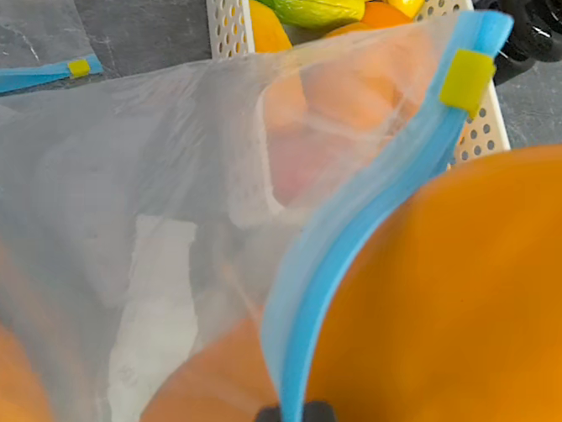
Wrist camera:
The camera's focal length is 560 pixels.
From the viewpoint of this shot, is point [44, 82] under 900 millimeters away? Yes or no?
yes
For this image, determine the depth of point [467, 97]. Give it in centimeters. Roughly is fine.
12 centimeters
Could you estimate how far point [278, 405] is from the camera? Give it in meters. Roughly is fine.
0.09 meters
